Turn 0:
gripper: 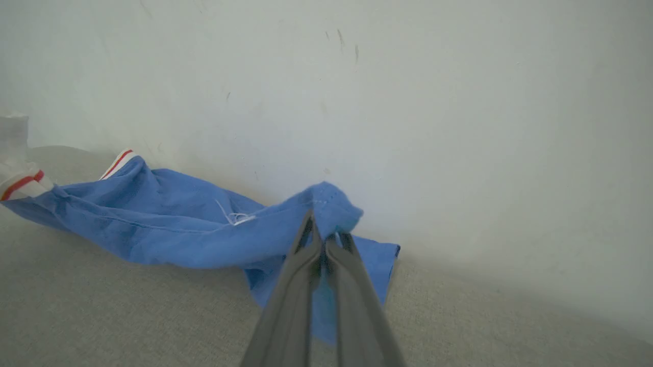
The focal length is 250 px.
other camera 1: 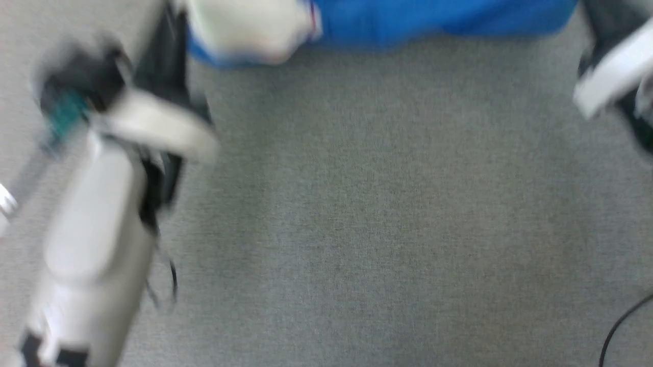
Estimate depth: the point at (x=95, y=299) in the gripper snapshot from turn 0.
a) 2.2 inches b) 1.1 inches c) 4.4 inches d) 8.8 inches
d) 8.8 inches

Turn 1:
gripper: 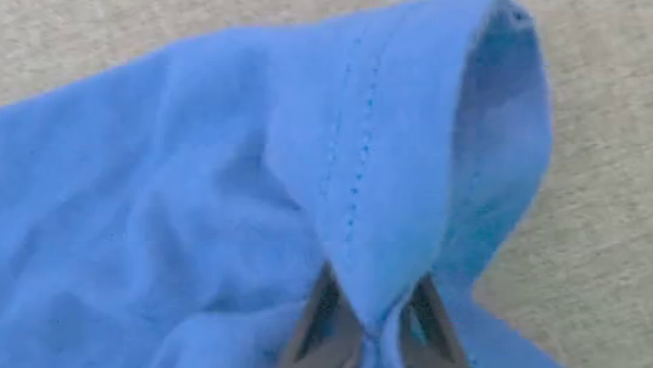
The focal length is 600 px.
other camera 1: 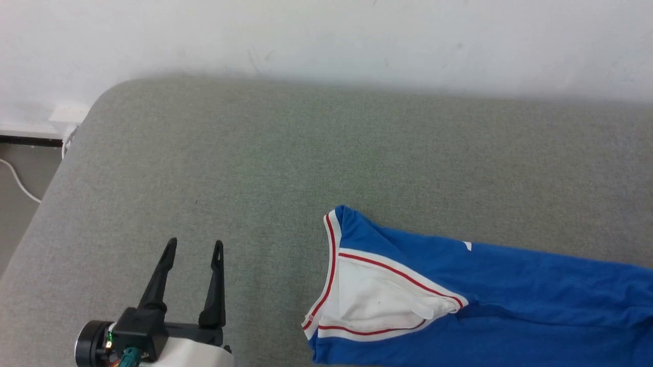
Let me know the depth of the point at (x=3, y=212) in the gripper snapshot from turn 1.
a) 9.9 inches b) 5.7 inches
b) 5.7 inches

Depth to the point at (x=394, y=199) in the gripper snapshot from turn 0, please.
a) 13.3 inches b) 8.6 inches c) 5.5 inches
a) 13.3 inches

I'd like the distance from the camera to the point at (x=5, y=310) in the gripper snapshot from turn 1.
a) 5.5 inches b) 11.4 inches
a) 5.5 inches

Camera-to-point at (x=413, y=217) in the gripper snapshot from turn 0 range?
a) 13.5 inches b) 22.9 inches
a) 13.5 inches

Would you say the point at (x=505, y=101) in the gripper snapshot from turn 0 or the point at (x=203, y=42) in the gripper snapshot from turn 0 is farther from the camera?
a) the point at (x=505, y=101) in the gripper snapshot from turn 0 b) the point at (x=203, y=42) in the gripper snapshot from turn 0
b) the point at (x=203, y=42) in the gripper snapshot from turn 0

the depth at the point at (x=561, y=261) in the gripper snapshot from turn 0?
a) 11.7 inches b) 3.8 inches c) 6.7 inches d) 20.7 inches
a) 11.7 inches

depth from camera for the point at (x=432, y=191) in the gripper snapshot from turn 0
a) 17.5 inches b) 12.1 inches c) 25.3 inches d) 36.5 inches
b) 12.1 inches

